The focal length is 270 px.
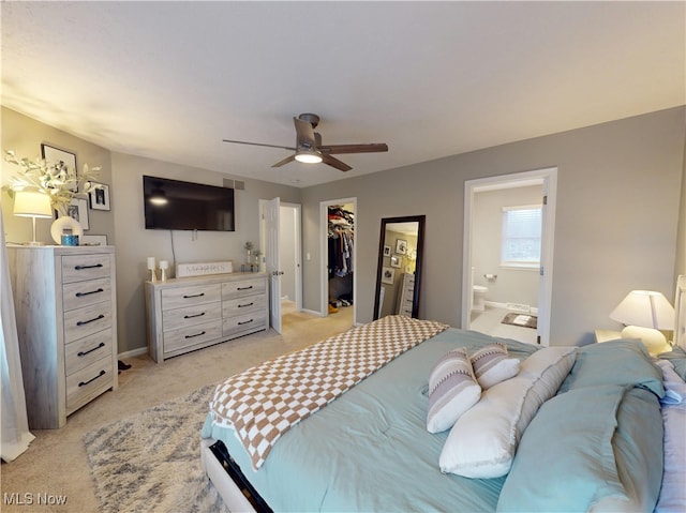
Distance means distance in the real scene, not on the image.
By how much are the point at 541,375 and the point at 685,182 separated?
2279mm

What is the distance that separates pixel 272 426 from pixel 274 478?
0.17m

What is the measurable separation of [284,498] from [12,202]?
9.64ft

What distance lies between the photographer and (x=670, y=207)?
216 centimetres

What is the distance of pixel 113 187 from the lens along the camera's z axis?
3092 mm

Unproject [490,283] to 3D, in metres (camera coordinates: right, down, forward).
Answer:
(3.03, 0.55, 5.55)

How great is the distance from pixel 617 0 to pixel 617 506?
1.84 meters

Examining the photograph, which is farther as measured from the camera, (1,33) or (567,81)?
(567,81)

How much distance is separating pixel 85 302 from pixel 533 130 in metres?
4.20

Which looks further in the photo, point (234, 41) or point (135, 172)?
point (135, 172)

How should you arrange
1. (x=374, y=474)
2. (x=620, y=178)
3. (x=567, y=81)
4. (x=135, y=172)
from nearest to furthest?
1. (x=374, y=474)
2. (x=567, y=81)
3. (x=620, y=178)
4. (x=135, y=172)

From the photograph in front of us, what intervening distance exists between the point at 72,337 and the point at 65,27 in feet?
6.74

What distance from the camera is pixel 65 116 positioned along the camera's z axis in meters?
2.22

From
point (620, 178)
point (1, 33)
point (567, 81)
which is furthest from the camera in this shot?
point (620, 178)

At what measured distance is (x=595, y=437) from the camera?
717 millimetres

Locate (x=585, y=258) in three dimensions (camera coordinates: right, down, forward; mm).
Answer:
(2258, 20, 2508)

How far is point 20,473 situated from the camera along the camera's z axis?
5.16 feet

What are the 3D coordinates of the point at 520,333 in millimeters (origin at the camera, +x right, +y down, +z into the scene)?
(2592, 1128, 3939)

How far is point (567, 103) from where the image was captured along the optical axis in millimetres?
2029

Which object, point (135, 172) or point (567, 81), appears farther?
point (135, 172)

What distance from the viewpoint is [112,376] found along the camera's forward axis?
246 cm

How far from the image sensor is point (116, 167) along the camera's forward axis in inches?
122

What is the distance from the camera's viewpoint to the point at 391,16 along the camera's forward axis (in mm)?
1237
